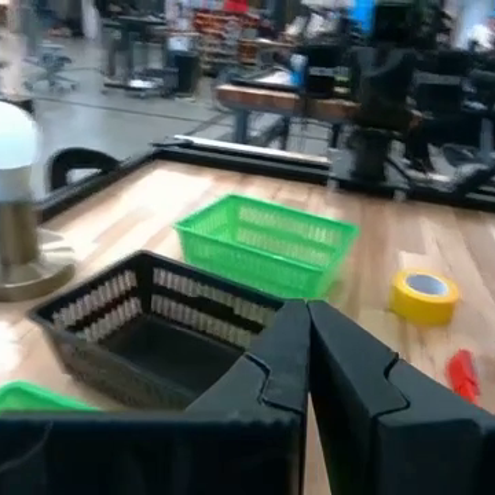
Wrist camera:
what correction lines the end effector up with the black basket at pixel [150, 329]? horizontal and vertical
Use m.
Left: 0.11 m, then down: 0.13 m

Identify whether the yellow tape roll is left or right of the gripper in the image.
Right

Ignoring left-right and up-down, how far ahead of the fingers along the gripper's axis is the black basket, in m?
0.23 m

